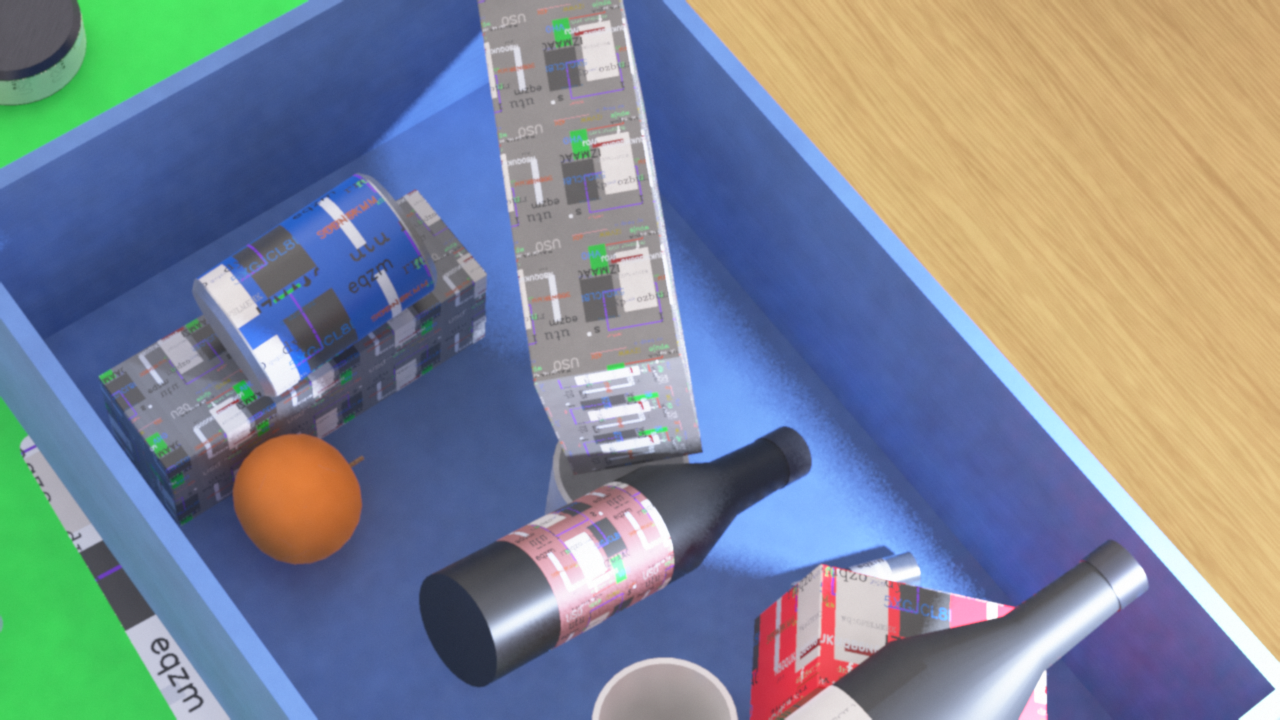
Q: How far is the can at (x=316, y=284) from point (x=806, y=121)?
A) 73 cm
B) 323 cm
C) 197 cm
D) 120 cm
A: D) 120 cm
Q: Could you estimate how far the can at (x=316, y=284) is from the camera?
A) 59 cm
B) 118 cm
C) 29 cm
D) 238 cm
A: B) 118 cm
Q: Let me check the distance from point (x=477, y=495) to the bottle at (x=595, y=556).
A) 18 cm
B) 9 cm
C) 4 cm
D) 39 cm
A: A) 18 cm
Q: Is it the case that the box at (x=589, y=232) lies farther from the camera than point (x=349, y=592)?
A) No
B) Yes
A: A) No
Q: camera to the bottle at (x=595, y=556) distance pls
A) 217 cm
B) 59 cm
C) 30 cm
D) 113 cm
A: D) 113 cm
